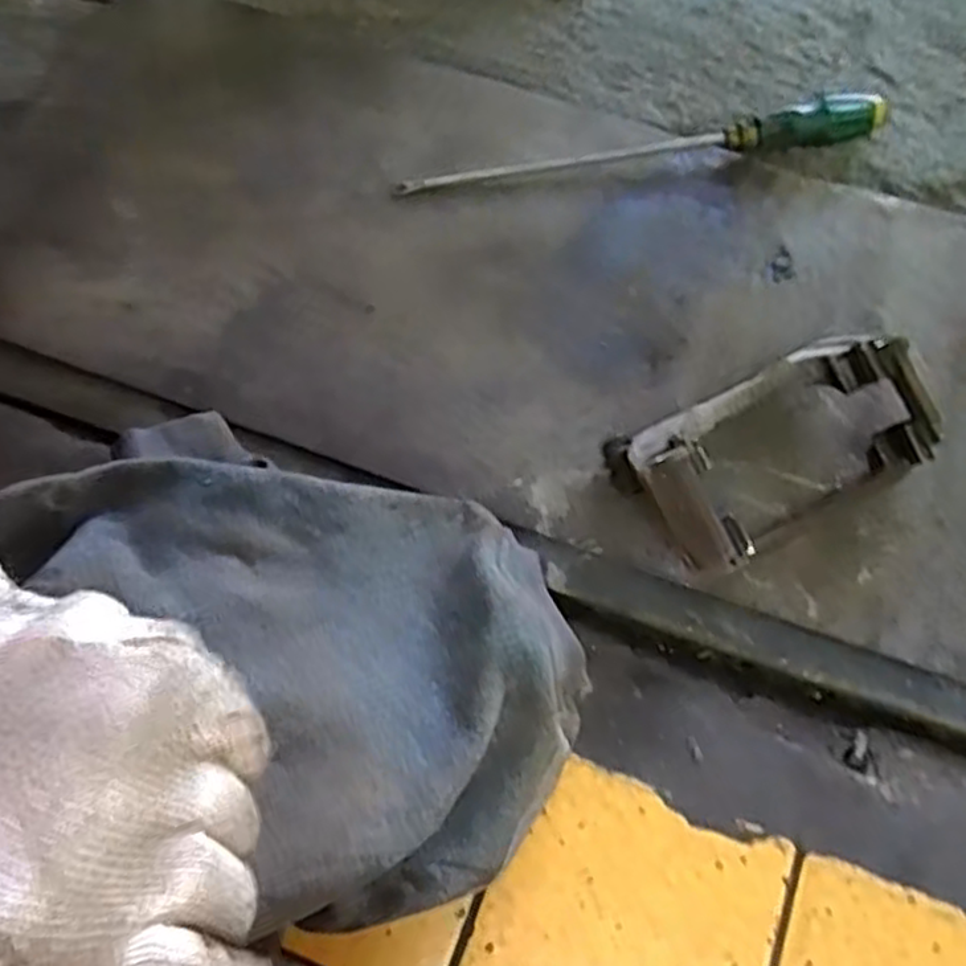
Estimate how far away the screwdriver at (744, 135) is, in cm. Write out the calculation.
Edges: (401, 182), (884, 125)
True span parallel to the image plane: about 37.6 cm
Span in the image = sqrt((884 - 401)^2 + (182 - 125)^2) = 486 px
Focal length: about 890 px
Depth = focal length * true span / span in the image = 890 * 37.6 / 486 = 68.9 cm
